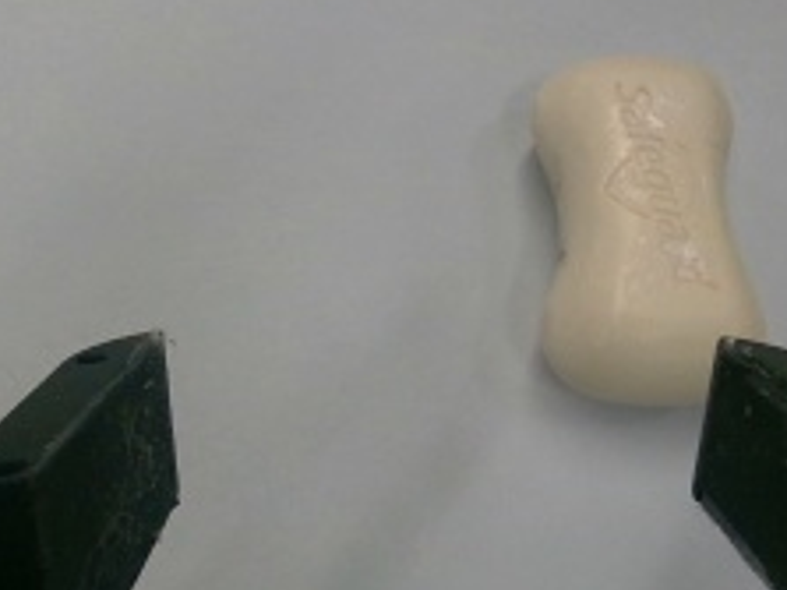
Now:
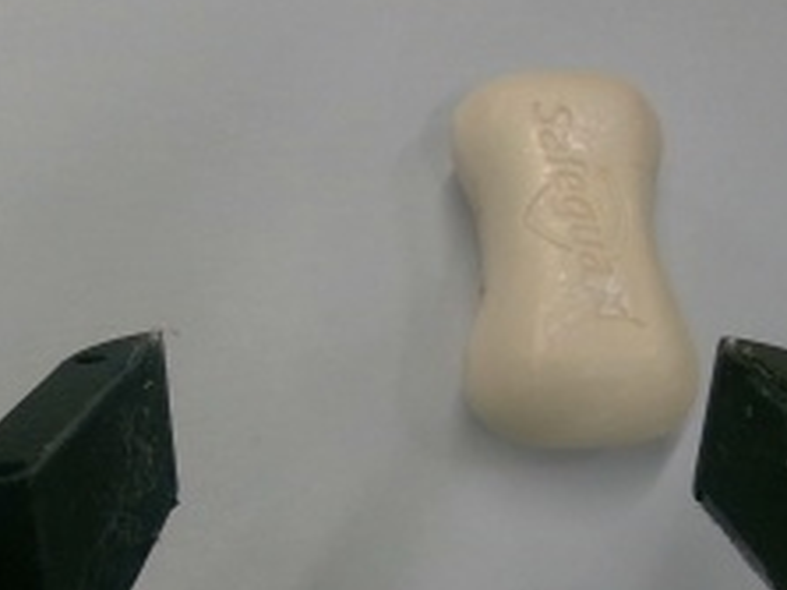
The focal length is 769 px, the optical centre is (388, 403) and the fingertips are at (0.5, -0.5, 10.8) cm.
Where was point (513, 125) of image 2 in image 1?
[595, 103]
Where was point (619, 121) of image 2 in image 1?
[696, 102]
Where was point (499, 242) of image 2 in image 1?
[579, 210]
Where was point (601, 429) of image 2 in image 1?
[676, 384]
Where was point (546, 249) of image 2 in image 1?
[626, 216]
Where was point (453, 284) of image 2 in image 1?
[528, 253]
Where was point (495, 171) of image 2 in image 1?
[577, 145]
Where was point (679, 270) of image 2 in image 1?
[742, 250]
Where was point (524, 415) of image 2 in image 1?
[601, 368]
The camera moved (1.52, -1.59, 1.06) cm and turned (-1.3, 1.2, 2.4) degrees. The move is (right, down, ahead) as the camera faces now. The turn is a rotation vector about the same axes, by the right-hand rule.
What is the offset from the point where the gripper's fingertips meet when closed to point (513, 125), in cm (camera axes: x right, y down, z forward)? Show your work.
Match in image 1: (595, 103)
Lens distortion: small
Without the rotation = (595, 103) rotated by (1.3, -1.2, -2.4) degrees = (567, 76)
Disparity in x = 567 - 513 = 54 px
Pixels from centre = 567 - 388 = 179 px
Depth = (focal length × move right - pixels from centre × move ahead) / disparity = (769 × 1.52 - 179 × 1.06) / 54 = (1168.88 - 189.74) / 54 = 979.14 / 54 = 18.1 cm
Right of the camera = (x - centre x) × depth / focal length = (513 - 388) × 18.1 / 769 = 2.9 cm
Down from the camera = (y - centre y) × depth / focal length = (125 - 403) × 18.1 / 769 = -6.5 cm
From the fingertips = (right, down, depth) - fingertips = (2.9, -6.5, 18.1) - (0.5, -0.5, 10.8) = (2.4, -6.0, 7.3) cm
Would closing now pinch that exact spot? no
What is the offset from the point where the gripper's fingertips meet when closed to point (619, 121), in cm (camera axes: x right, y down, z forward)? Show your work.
Match in image 1: (696, 102)
Lens distortion: small
Without the rotation = (696, 102) rotated by (1.3, -1.2, -2.4) degrees = (667, 72)
Disparity in y = 72 - 121 = -49 px
Pixels from centre = 72 - 403 = -331 px
Depth = (focal length × move down - pixels from centre × move ahead) / disparity = (769 × (-1.59) - (-331) × 1.06) / (-49) = (-1222.71 - (-350.86)) / (-49) = -871.85 / (-49) = 17.8 cm
Right of the camera = (x - centre x) × depth / focal length = (619 - 388) × 17.8 / 769 = 5.3 cm
Down from the camera = (y - centre y) × depth / focal length = (121 - 403) × 17.8 / 769 = -6.5 cm
From the fingertips = (right, down, depth) - fingertips = (5.3, -6.5, 17.8) - (0.5, -0.5, 10.8) = (4.8, -6.0, 7.0) cm
Would closing now pinch that exact spot? no
